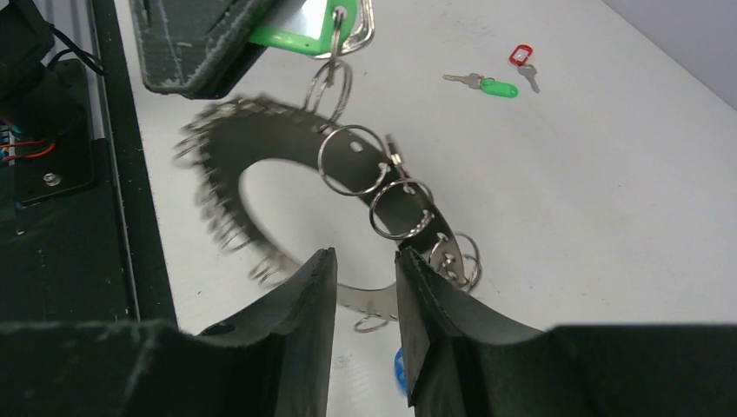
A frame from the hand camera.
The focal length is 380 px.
How much farther from the camera is pixel [488, 121] than pixel [115, 218] (cm)? Digits only. Answer: 9.2
Depth of the red tag @ [521, 54] from the viewer (cm)? Digits only. Answer: 51.4
distance camera the green tag @ [497, 88]
Answer in cm. Digits only. Answer: 47.5
From the camera, how far is pixel [572, 184] (cm)? Digits only. Answer: 41.2
How far into the scene is pixel [118, 188], counting from the camera (cm)? Digits only. Answer: 37.8
If you stretched a string from the red tag @ [521, 54] straight to the green tag @ [497, 88], how long would it be (cm)? Digits only. Answer: 8.5
